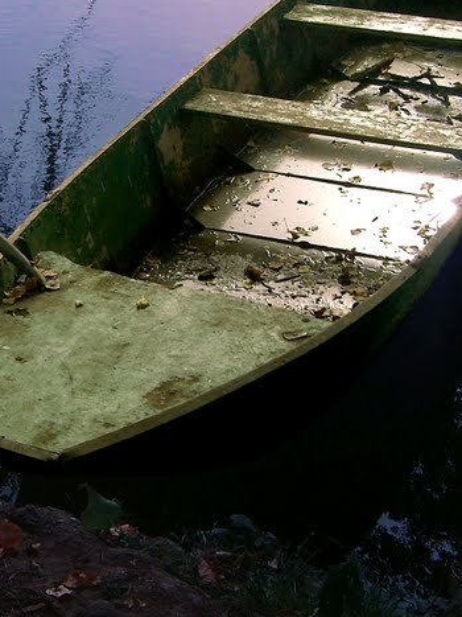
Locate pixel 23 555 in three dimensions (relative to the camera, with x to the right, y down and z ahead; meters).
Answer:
(-0.76, 0.90, 4.45)

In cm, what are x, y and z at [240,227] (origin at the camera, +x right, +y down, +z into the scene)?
(7, -56, 799)

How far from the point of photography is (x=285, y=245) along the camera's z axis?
779cm

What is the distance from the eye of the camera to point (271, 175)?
862cm

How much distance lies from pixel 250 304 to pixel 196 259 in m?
1.29

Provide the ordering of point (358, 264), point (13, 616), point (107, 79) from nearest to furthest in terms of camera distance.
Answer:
point (13, 616)
point (358, 264)
point (107, 79)

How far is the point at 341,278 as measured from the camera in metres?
7.37

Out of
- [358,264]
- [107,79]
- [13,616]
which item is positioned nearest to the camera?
[13,616]

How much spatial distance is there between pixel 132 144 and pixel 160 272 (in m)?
0.87

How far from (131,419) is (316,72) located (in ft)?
17.5

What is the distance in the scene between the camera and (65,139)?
33.3 feet

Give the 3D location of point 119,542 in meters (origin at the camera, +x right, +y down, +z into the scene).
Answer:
(-0.46, 0.97, 5.02)

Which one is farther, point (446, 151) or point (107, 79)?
point (107, 79)

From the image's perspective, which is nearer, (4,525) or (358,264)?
(4,525)

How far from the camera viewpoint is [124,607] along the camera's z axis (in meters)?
4.28

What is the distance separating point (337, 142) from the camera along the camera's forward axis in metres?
9.05

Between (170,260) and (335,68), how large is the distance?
3.44 m

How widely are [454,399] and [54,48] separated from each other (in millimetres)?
6149

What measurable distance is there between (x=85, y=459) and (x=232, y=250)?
2670 mm

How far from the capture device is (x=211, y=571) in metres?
5.06

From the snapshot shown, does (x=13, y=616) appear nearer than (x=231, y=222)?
Yes

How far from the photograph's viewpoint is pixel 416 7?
11.7m

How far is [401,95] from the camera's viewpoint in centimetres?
975
